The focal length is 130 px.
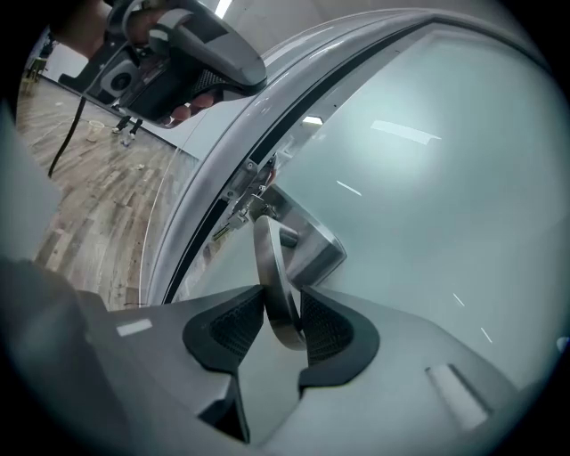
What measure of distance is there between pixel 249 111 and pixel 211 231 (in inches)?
10.42

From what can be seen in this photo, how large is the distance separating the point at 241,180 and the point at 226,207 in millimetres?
74

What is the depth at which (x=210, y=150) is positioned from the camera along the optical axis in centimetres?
21.5

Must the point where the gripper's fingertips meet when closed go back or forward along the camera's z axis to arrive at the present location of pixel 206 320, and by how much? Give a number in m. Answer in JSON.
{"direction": "back", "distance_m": 0.054}

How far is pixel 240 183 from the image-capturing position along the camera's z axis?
0.260m

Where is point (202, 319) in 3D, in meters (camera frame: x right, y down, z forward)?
(-0.042, 0.049, 0.052)

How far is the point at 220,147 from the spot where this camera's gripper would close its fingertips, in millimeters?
236

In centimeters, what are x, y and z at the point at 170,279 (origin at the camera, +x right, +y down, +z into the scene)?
(-31.4, 15.4, 28.0)

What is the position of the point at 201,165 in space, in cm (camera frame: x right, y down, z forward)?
(-16.4, -11.1, 22.2)

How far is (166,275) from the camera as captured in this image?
27.2 centimetres

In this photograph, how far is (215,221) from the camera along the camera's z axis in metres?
0.288

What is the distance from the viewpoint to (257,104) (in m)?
0.184

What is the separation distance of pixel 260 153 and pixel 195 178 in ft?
0.449

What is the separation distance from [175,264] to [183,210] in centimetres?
15.0

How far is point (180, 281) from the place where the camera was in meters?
0.328

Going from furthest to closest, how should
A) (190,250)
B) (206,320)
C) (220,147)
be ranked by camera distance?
(190,250), (220,147), (206,320)

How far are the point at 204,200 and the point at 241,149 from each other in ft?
0.397

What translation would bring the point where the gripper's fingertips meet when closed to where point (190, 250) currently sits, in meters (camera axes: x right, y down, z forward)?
(-0.236, 0.018, 0.186)

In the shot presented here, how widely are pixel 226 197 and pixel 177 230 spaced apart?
0.130 metres

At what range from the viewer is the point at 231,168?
0.226 m

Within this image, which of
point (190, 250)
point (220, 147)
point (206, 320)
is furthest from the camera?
point (190, 250)

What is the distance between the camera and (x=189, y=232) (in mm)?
251

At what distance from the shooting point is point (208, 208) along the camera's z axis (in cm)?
25.9

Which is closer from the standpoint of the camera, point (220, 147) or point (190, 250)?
point (220, 147)

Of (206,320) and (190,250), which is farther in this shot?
(190,250)
